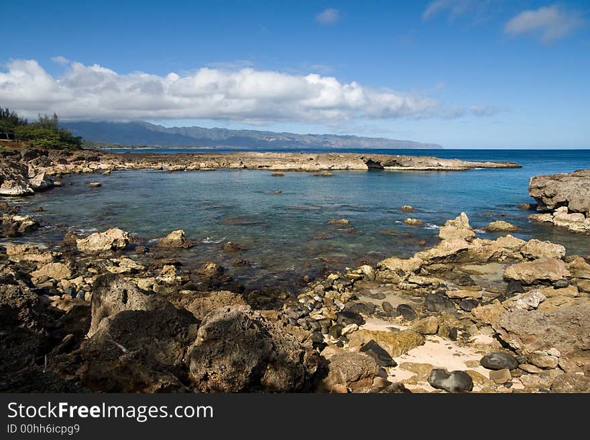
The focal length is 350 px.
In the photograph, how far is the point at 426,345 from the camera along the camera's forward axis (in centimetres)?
1059

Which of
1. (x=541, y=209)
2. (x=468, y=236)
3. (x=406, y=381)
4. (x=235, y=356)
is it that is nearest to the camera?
(x=235, y=356)

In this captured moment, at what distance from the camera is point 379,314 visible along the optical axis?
1328cm

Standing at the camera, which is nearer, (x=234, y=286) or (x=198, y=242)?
(x=234, y=286)

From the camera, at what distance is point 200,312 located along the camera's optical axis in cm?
1081

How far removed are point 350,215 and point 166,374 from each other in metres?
28.4

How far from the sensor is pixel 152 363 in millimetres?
6629

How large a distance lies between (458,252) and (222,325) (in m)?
15.7

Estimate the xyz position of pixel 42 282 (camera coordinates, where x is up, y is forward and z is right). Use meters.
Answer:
(-2.65, 14.66, -10.72)

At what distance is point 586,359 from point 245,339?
9.02m

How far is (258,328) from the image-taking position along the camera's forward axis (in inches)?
292

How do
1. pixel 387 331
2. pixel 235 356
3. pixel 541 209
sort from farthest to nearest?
pixel 541 209 > pixel 387 331 > pixel 235 356

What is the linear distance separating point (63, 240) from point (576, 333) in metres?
26.1

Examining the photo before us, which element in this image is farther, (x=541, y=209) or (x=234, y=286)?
(x=541, y=209)

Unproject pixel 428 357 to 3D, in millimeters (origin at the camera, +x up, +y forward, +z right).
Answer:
(-3921, 9797, 3778)

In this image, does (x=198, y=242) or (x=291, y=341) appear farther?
(x=198, y=242)

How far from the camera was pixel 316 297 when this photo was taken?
14.4m

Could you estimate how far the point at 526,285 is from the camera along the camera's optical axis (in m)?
15.8

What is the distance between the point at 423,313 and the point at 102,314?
10.8m

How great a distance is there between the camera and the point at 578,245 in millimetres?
24031

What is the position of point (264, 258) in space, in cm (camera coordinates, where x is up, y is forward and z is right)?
(-225, 1994, -176)

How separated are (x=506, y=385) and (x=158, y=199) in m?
39.7

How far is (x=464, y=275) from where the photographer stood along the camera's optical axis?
1725 centimetres
